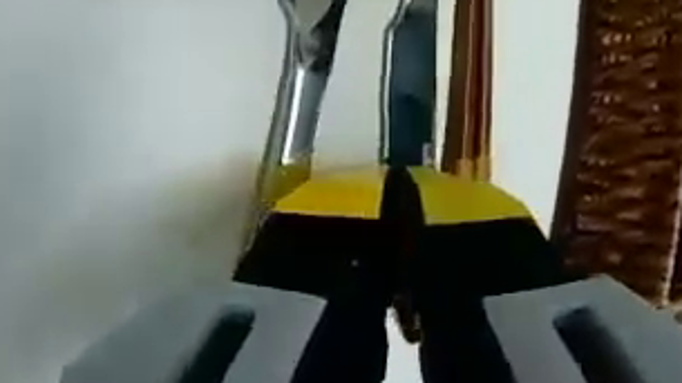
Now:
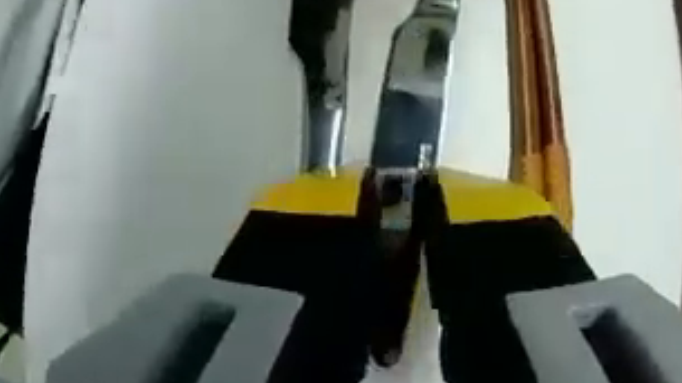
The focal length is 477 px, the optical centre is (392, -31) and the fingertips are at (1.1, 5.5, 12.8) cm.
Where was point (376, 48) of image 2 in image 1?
[355, 24]
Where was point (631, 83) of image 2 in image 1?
[535, 114]
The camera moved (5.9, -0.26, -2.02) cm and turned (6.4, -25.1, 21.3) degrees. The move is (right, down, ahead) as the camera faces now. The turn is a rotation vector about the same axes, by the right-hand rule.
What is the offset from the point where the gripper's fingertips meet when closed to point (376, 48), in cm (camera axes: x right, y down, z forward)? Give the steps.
Match in image 1: (355, 24)
Lens distortion: small
Corrected for the turn = (355, 24) rotated by (-6.4, 25.1, -21.3) degrees = (605, 54)
Disparity in x = 605 - 376 = 229 px
Pixels from centre = 605 - 392 = 213 px
Depth = (focal length · move right - pixels from centre · move ahead) / disparity = (477 · 5.9 - 213 · (-2.02)) / 229 = (2814.3 - (-430.26)) / 229 = 3244.56 / 229 = 14.2 cm
Right of the camera = (x - centre x) · depth / focal length = (376 - 392) · 14.2 / 477 = -0.5 cm
Down from the camera = (y - centre y) · depth / focal length = (48 - (-31)) · 14.2 / 477 = 2.4 cm
From the fingertips = (right, down, depth) - fingertips = (-0.5, 2.4, 14.2) - (1.1, 5.5, 12.8) = (-1.6, -3.1, 1.4) cm
If I closed now, would that point be between the fingertips? no
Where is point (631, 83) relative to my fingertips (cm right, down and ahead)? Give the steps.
Match in image 1: (535, 114)
Lens distortion: noticeable, but triangulation still works here
Corrected for the turn = (535, 114) rotated by (-6.4, 25.1, -21.3) degrees = (907, 97)
Disparity in x = 907 - 631 = 276 px
Pixels from centre = 907 - 392 = 515 px
Depth = (focal length · move right - pixels from centre · move ahead) / disparity = (477 · 5.9 - 515 · (-2.02)) / 276 = (2814.3 - (-1040.3)) / 276 = 3854.6 / 276 = 14.0 cm
Right of the camera ≈ 7.9 cm
Down from the camera ≈ 3.8 cm
From the fingertips = (right, down, depth) - fingertips = (7.9, 3.8, 14.0) - (1.1, 5.5, 12.8) = (6.8, -1.7, 1.2) cm
If I closed now, would that point be between the fingertips? no
